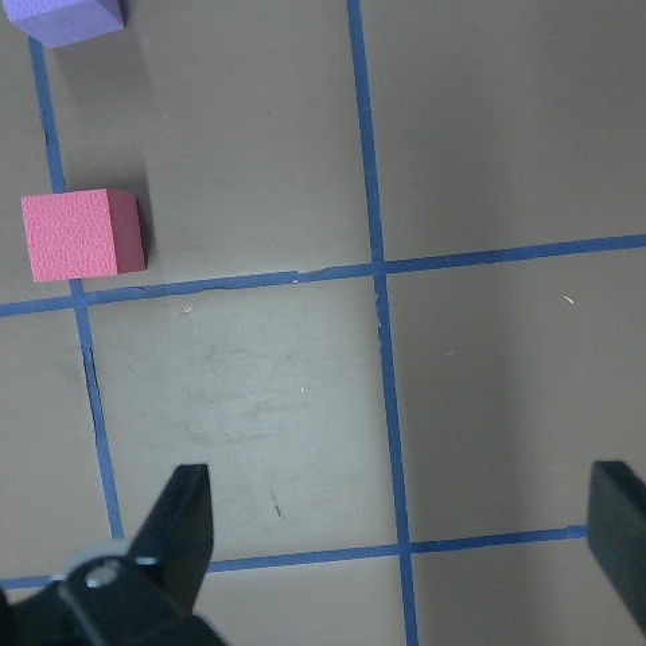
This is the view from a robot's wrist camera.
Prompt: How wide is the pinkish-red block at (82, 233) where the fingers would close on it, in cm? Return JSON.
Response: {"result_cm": 7.9}

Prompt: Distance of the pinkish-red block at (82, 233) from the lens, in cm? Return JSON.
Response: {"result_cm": 43.2}

